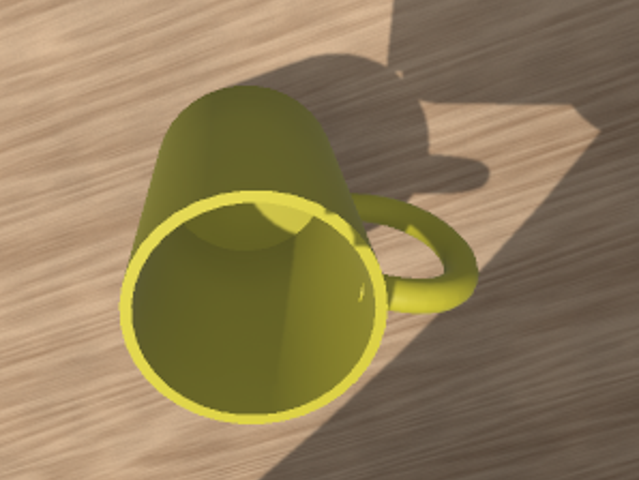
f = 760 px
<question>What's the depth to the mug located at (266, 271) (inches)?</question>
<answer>11.0 in.</answer>
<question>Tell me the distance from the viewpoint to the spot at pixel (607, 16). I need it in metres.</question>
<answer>0.280 m.</answer>
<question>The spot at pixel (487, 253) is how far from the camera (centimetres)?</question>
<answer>31.4 cm.</answer>
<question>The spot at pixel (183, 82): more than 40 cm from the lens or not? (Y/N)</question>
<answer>N.</answer>
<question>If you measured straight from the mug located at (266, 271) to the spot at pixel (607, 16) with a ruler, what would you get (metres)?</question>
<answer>0.149 m.</answer>
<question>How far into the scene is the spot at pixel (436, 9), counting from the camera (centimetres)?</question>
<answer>27.2 cm.</answer>
